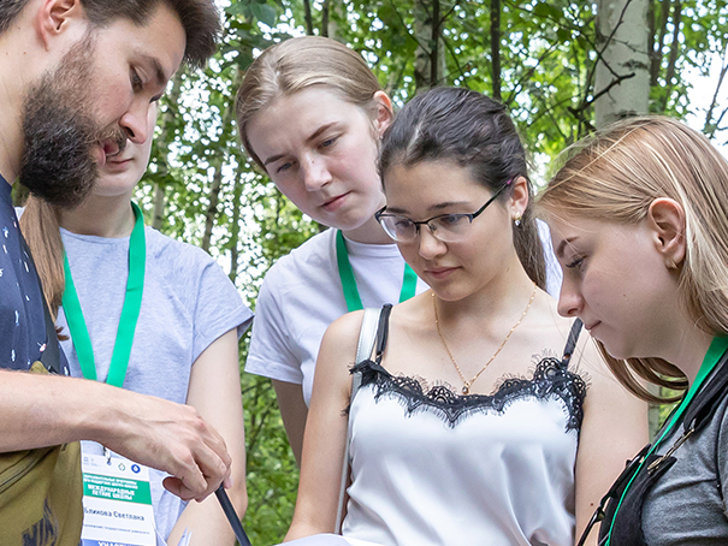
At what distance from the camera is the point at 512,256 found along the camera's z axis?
3166 mm

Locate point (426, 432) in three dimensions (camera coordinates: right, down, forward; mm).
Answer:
(113, 286, 2967)

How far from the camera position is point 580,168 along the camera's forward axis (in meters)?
2.47

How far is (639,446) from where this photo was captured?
9.68 ft

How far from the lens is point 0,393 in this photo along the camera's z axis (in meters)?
1.94

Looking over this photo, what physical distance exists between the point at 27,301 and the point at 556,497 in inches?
43.8

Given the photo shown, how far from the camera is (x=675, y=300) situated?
2.36 meters

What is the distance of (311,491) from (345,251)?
0.70m

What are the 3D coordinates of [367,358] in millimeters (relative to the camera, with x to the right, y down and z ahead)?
(7, 164, 3145)

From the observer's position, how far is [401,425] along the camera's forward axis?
299cm

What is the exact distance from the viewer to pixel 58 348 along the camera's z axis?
7.89 ft

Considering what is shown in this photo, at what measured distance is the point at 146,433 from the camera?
2.04m

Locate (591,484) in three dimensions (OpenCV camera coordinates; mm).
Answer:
(403, 374, 2914)

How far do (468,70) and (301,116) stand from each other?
6483mm

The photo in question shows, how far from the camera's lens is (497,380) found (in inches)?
119

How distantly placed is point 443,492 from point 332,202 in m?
0.87

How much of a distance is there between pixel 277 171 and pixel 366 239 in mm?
248
